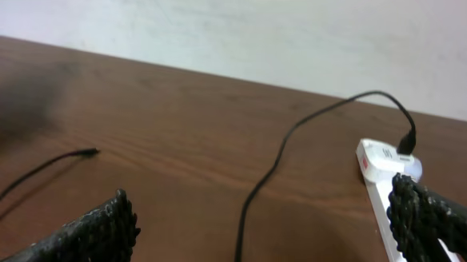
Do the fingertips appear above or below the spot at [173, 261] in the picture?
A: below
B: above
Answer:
B
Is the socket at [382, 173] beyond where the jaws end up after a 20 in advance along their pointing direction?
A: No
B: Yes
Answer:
A
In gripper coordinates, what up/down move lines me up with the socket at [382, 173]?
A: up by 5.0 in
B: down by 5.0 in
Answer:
B
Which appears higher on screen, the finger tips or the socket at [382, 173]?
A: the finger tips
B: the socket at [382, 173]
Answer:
B
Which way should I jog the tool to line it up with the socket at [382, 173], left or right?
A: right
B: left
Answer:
A
